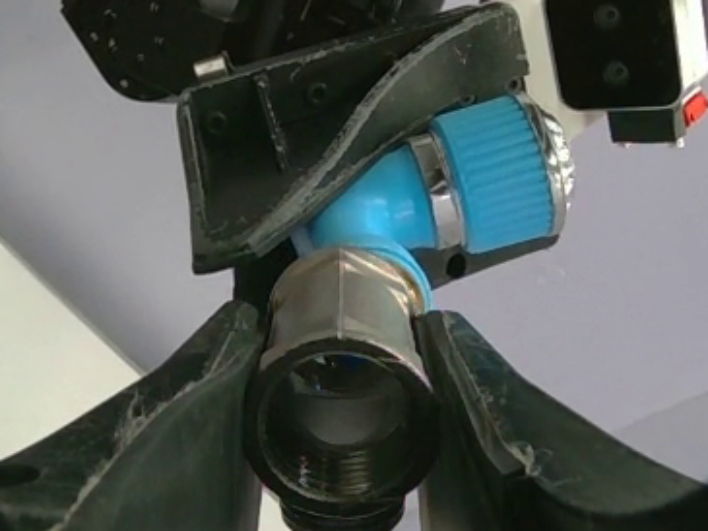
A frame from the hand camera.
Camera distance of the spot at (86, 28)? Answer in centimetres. Roughly 35.1 centimetres.
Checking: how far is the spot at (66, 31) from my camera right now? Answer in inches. 28.6 inches or so.
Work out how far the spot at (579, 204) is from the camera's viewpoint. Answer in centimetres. 79.4 centimetres or so.
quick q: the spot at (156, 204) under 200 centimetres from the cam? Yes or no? yes
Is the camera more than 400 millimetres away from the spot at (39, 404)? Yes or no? yes
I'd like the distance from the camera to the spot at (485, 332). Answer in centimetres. About 88.8 centimetres from the camera.
